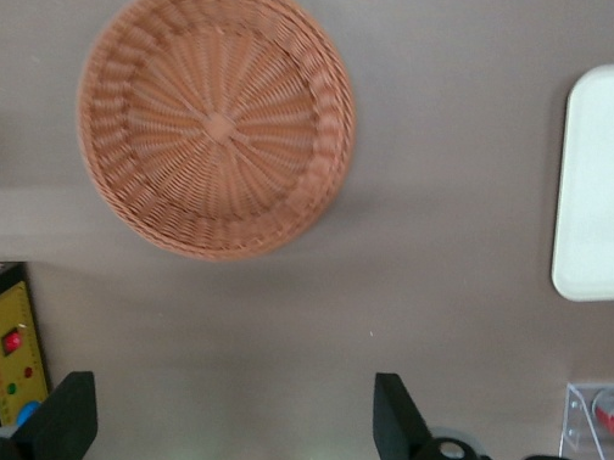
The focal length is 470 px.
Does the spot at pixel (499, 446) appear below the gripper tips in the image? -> Yep
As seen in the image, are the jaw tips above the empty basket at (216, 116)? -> Nope
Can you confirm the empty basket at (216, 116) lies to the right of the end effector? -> Nope
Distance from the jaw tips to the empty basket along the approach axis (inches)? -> 15.7 inches
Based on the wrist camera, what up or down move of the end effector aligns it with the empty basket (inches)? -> Up by 4.6 inches
